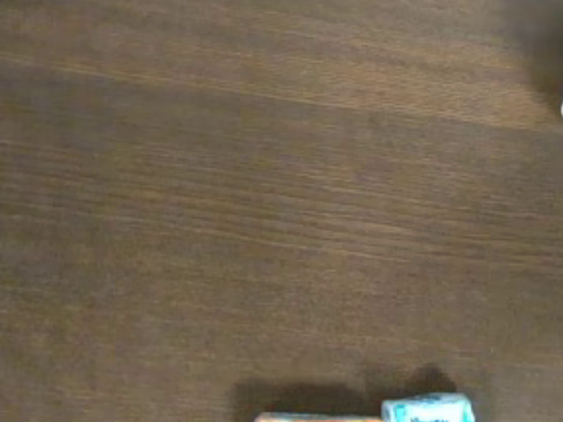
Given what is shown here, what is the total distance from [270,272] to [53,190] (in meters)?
0.15

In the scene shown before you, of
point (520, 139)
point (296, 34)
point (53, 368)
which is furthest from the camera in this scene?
point (296, 34)

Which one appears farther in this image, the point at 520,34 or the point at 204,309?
the point at 520,34

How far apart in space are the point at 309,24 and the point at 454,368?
0.866 feet

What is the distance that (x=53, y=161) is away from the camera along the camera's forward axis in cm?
44.6

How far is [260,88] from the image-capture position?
1.500ft

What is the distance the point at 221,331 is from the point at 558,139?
0.27 meters

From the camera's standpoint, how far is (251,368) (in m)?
0.40

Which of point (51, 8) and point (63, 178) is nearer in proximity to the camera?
point (63, 178)

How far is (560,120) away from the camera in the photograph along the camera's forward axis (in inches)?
17.45

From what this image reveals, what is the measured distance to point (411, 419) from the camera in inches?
14.01

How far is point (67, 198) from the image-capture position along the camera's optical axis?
0.44 meters

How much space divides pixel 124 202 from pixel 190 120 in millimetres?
72

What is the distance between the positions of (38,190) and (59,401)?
0.14 m

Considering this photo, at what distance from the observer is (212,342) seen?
406mm

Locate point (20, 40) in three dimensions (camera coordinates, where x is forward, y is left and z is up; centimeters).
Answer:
(47.4, 17.7, 11.7)

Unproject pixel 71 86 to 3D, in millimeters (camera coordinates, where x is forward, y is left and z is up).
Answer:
(462, 140, 83)

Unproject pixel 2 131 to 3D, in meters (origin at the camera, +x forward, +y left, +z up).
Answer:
(0.454, 0.182, 0.051)

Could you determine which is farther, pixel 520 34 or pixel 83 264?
pixel 520 34

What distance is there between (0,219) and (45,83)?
0.10 meters

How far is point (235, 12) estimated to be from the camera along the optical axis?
47.5cm

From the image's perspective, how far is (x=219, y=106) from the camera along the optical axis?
1.491 ft

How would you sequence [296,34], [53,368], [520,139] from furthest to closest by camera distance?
1. [296,34]
2. [520,139]
3. [53,368]
